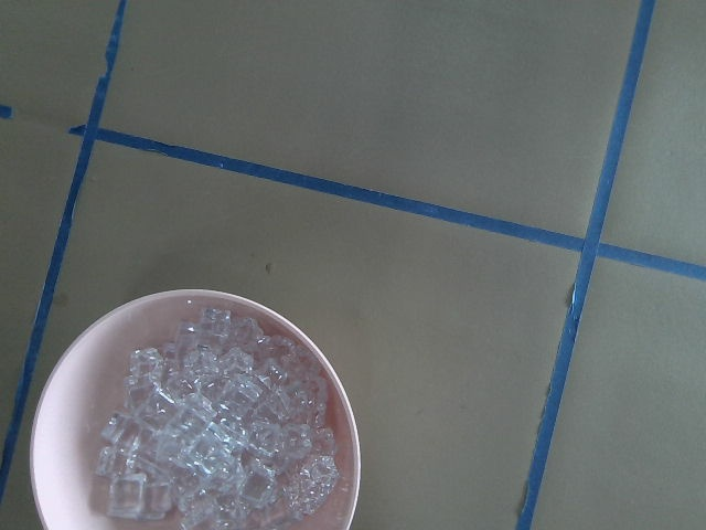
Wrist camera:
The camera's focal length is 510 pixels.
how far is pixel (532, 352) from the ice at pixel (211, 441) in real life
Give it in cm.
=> ~24 cm
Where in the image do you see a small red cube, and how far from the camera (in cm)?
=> can't see any small red cube
